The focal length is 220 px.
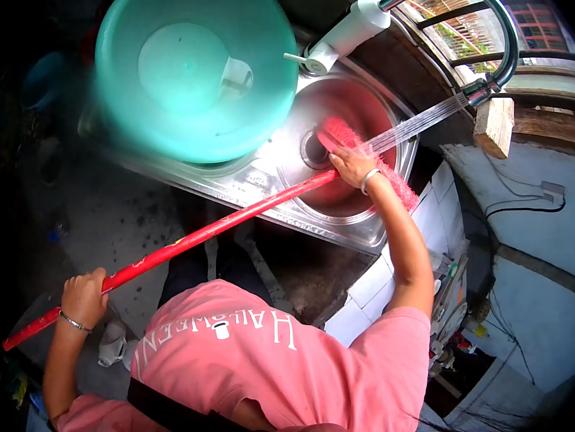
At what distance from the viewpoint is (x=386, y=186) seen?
1.258 feet

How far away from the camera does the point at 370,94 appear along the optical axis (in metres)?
0.445

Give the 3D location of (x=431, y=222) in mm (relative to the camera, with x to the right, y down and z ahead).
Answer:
(516, 26, 671)

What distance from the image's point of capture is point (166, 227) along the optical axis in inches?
43.17

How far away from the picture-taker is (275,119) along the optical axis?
0.364m

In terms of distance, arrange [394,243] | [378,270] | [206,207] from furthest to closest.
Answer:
[206,207], [378,270], [394,243]

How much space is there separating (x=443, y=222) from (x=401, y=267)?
533 millimetres

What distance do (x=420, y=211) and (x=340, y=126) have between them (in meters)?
0.389

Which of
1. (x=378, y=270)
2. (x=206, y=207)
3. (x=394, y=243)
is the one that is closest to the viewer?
(x=394, y=243)

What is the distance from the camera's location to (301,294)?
0.695 metres

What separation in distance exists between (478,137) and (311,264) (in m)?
0.654

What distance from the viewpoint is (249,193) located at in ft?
1.320

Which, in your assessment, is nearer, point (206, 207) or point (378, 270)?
point (378, 270)

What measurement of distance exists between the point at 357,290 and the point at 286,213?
35.9 centimetres

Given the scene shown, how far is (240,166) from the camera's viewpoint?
0.383 m

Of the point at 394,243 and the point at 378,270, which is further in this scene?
the point at 378,270

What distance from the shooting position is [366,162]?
17.36 inches

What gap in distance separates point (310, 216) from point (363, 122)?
0.318 meters

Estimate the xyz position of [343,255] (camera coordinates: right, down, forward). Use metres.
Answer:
(0.183, 0.128, 0.695)

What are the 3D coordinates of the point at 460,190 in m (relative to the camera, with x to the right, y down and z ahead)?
(0.819, -0.115, 0.803)

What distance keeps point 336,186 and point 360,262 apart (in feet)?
0.771

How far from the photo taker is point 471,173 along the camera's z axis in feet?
2.039
